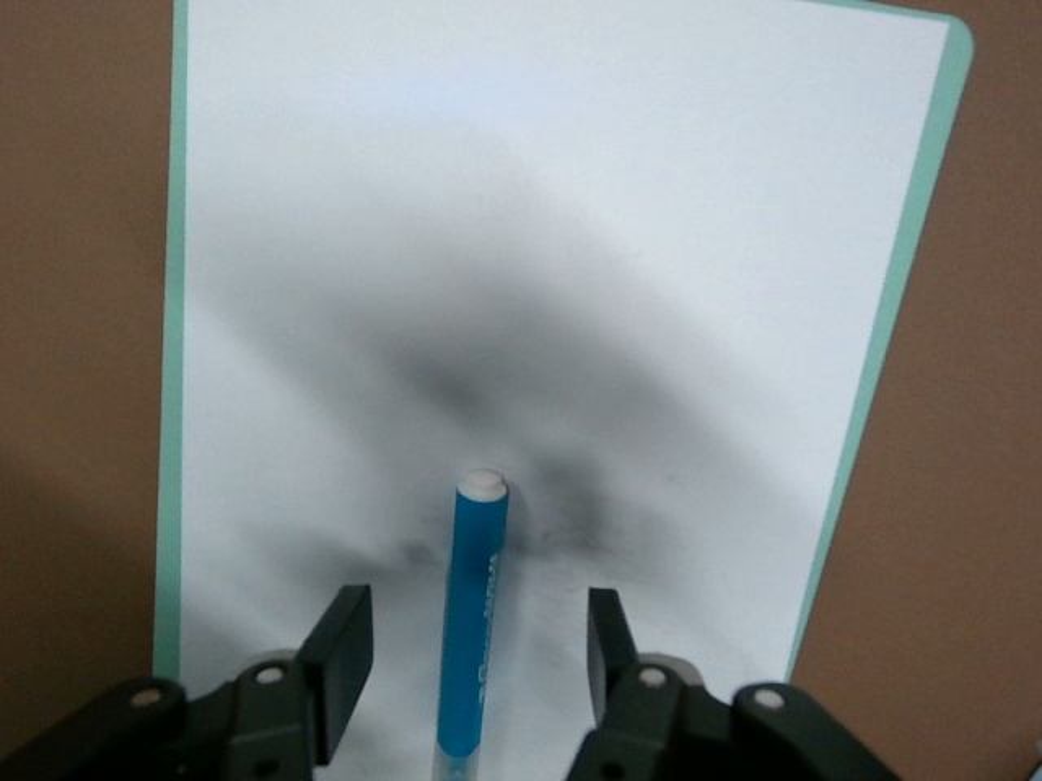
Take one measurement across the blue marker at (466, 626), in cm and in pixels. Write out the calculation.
True size: about 1.5 cm
Edge pixels: (443, 624), (490, 629)
Size in pixels = sqrt((490 - 443)^2 + (629 - 624)^2) = 47 px
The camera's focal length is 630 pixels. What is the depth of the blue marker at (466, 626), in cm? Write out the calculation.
Depth = focal length * true size / size in pixels = 630 * 1.5 / 47 = 20.1 cm
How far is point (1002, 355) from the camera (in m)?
0.194
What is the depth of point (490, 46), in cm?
17.5
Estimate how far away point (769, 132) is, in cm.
17.9
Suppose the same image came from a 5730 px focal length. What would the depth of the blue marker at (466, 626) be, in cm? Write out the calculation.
Depth = focal length * true size / size in pixels = 5730 * 1.5 / 47 = 182.9 cm
